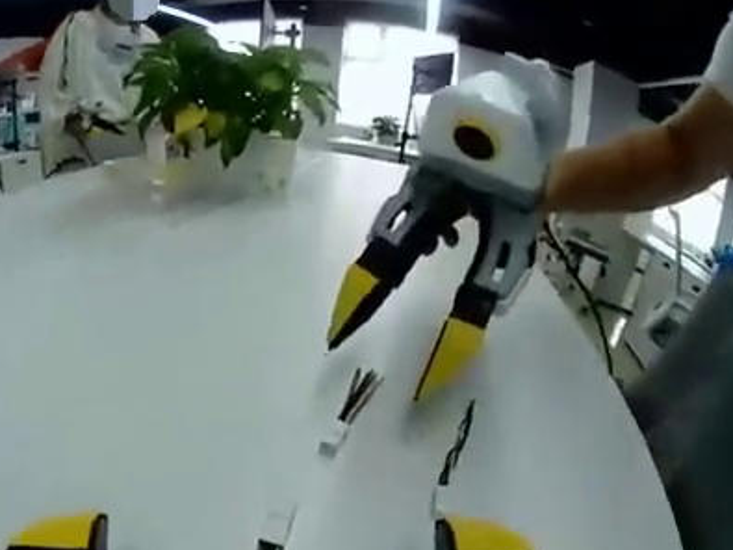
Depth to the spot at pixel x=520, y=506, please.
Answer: Close to 17.3 cm.
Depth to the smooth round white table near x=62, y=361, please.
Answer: Close to 19.7 cm.
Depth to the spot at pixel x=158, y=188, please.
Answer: Close to 64.3 cm.
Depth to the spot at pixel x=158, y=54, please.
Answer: Close to 53.1 cm.
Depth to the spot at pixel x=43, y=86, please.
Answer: Close to 88.3 cm.
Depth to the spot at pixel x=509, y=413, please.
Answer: Close to 24.7 cm.
